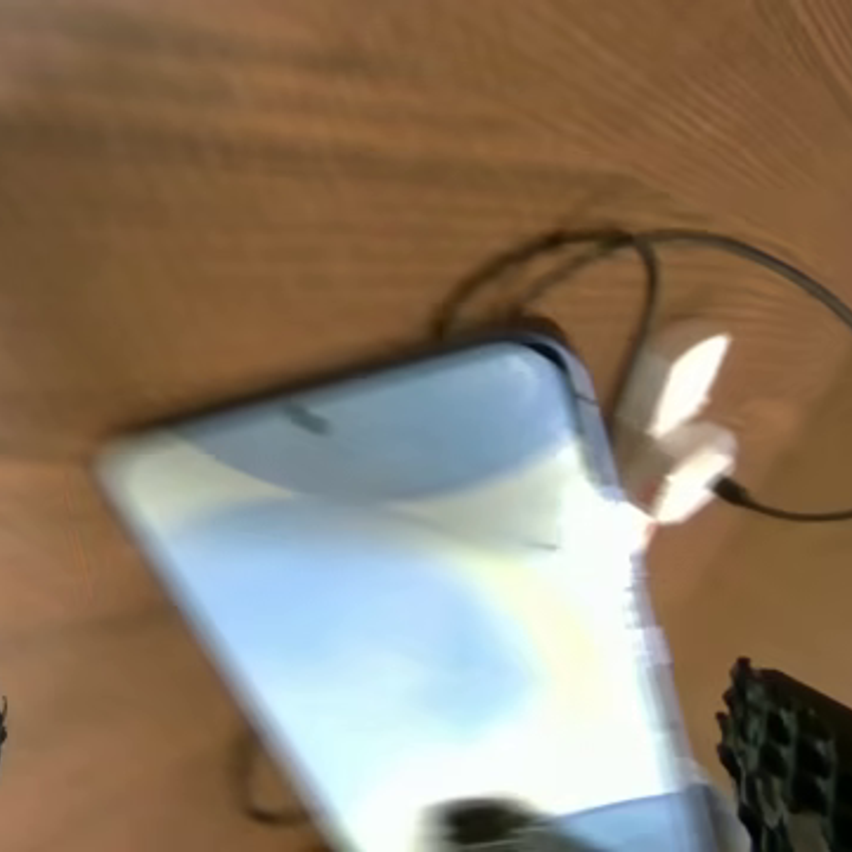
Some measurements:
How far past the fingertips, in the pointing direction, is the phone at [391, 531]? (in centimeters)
2.7cm.
